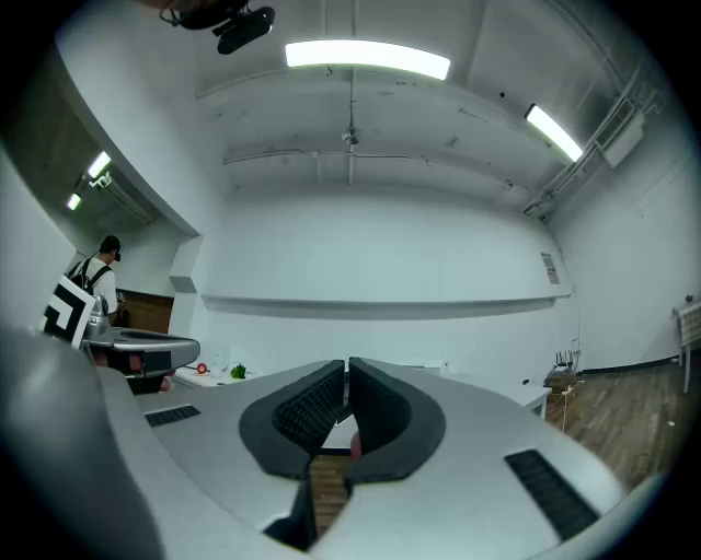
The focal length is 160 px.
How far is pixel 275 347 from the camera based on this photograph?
55.82 inches

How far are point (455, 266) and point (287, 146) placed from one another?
2.378 meters

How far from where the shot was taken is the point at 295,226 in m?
1.718

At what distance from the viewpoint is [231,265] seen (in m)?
1.543

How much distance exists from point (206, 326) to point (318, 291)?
135.2cm

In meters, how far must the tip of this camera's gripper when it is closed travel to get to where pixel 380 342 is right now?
1.492

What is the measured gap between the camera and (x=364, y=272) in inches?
60.81

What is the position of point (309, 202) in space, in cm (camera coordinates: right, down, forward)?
(-49.0, -89.1, 184.9)

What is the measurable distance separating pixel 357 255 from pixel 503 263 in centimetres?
185.0

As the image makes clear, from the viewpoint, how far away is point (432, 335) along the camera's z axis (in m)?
1.487

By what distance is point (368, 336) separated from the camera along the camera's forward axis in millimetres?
1479

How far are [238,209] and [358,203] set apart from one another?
5.091 feet

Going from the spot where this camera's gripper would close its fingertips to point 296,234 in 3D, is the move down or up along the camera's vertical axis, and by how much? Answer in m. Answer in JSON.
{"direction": "up", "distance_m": 0.508}

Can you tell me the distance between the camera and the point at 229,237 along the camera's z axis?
5.465ft

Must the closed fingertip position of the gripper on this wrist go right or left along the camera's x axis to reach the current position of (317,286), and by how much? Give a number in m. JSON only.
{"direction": "left", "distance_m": 0.298}

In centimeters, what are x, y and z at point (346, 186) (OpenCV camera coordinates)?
(-4.9, -116.6, 196.4)

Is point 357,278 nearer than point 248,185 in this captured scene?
Yes

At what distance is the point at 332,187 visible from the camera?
1.949 m

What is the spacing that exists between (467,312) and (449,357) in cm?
52.7

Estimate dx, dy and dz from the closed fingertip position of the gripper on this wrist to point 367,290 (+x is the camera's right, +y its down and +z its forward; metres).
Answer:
(0.160, 0.065, 1.378)

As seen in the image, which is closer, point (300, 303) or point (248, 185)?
point (300, 303)

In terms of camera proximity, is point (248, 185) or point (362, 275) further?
point (248, 185)

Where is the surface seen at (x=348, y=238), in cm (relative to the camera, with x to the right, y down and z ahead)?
(-1.7, -39.6, 167.4)

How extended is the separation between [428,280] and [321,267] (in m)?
1.051

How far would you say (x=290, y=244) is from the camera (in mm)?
1637
